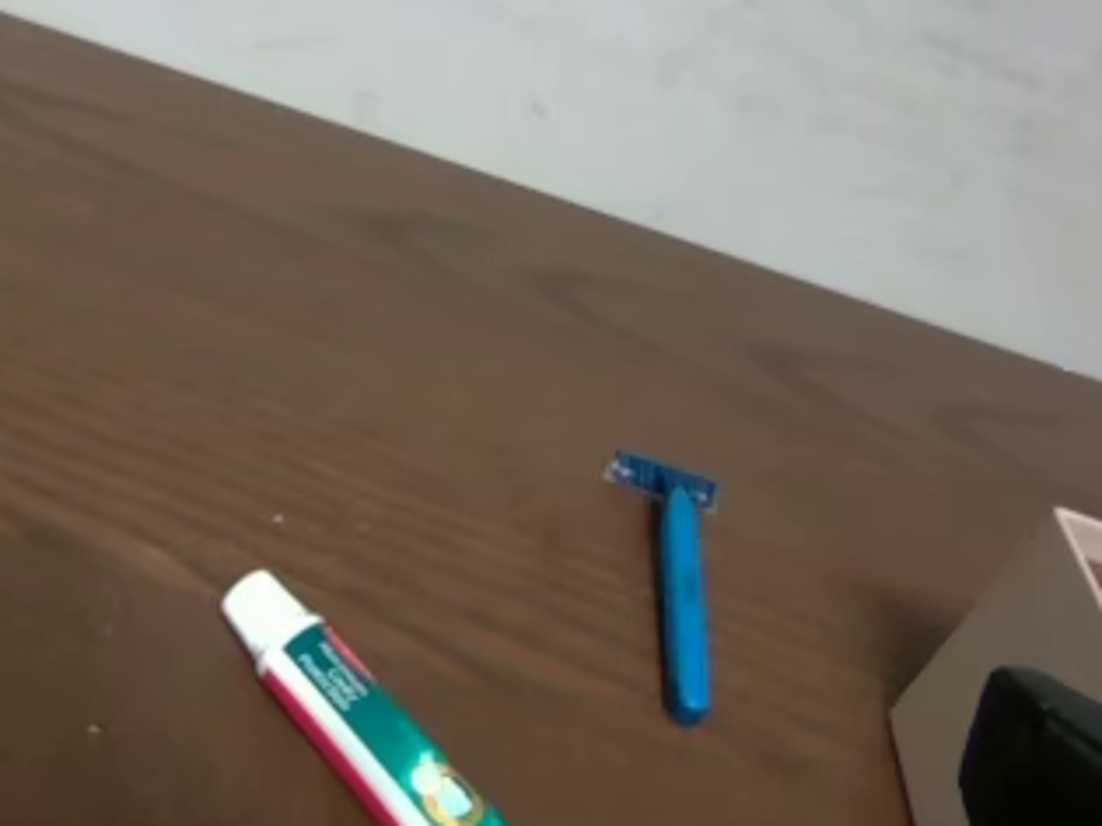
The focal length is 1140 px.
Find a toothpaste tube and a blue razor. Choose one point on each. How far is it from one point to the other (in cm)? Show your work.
Toothpaste tube: pixel (428, 813), depth: about 26.2 cm
Blue razor: pixel (683, 488), depth: about 40.4 cm
Offset in the image plane: about 10.9 cm
Depth offset = 40.4 - 26.2 = 14.2 cm
Distance = sqrt(offset in the image plane^2 + depth offset^2) = sqrt(10.9^2 + 14.2^2) = 17.9 cm
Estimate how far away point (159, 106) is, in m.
0.568
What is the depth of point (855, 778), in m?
0.333
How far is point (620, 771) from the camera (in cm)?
31.0
